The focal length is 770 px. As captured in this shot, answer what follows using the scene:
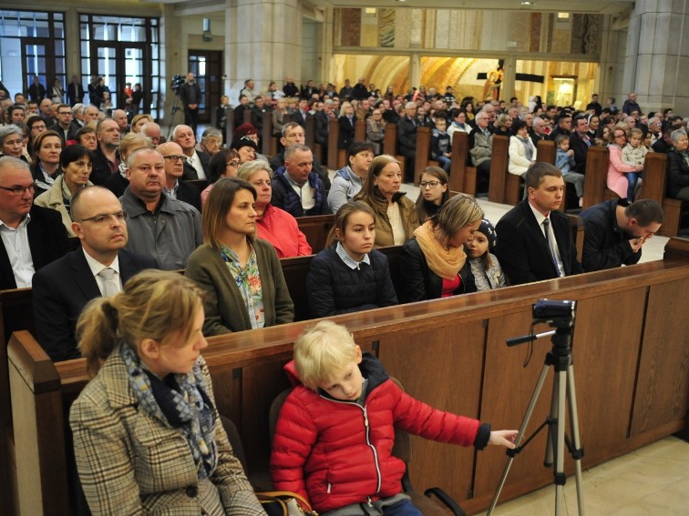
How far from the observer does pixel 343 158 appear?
1273 centimetres

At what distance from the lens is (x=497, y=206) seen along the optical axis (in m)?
9.77

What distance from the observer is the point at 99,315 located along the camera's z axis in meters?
1.80

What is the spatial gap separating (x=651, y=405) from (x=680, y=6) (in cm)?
1499

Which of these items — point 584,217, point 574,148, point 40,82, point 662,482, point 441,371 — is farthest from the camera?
point 40,82

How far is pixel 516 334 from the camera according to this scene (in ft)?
9.86

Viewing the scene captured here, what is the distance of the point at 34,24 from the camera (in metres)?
20.8

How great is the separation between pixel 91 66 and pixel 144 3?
7.73 feet

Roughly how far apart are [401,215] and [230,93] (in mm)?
14865

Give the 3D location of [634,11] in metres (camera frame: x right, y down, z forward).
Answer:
(6.44, -5.48, 17.24)

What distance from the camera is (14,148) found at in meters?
5.85

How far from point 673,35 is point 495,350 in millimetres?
15650

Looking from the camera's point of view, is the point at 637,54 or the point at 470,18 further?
the point at 470,18

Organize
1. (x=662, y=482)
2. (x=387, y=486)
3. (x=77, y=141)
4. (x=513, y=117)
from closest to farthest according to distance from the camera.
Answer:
1. (x=387, y=486)
2. (x=662, y=482)
3. (x=77, y=141)
4. (x=513, y=117)

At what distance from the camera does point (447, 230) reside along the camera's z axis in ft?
11.7

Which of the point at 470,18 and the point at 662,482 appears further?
the point at 470,18

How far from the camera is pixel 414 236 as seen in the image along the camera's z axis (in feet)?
12.3

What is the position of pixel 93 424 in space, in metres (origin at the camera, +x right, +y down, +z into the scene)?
(-0.56, 0.37, 1.72)

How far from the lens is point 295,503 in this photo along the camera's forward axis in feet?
6.86

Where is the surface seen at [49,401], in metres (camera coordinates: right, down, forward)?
(-0.74, 0.36, 1.93)

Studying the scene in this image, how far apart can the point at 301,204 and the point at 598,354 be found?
254 cm

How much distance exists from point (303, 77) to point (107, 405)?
21.7 meters

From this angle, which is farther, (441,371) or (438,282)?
(438,282)
